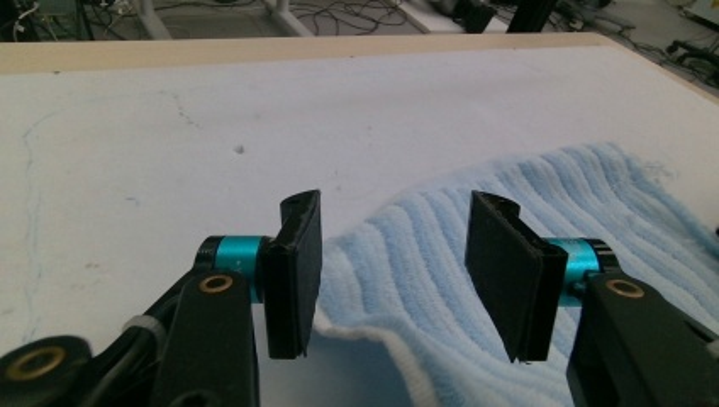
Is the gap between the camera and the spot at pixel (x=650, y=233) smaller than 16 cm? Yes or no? No.
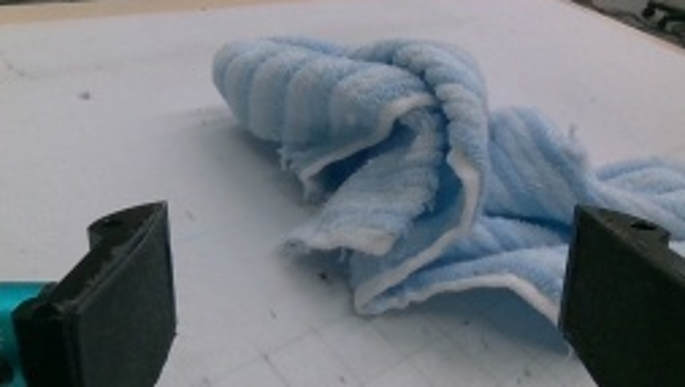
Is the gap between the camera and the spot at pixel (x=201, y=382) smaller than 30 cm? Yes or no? Yes.
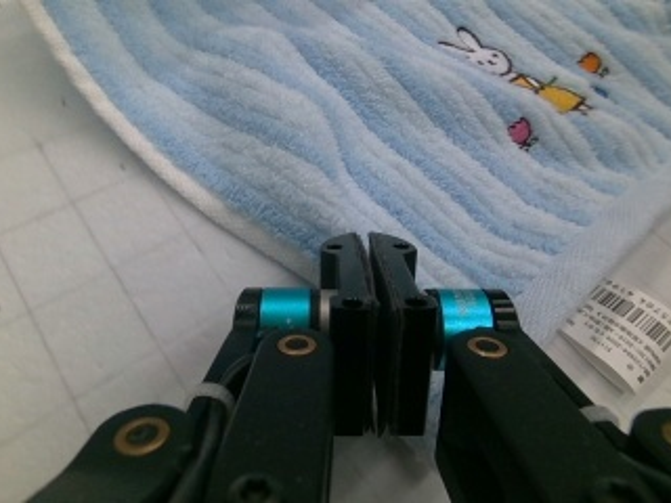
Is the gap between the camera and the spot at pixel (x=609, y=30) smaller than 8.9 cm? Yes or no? No.
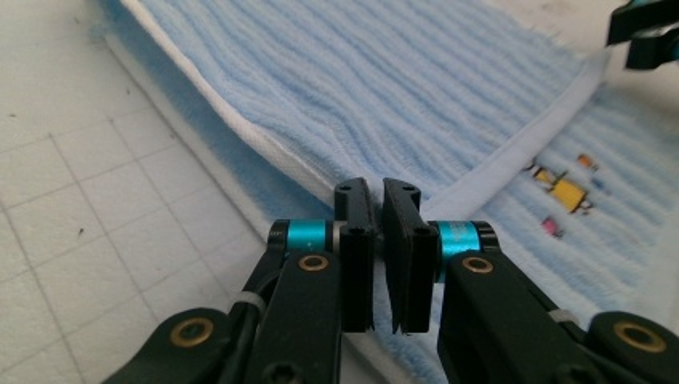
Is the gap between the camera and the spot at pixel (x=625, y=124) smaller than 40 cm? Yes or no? Yes.
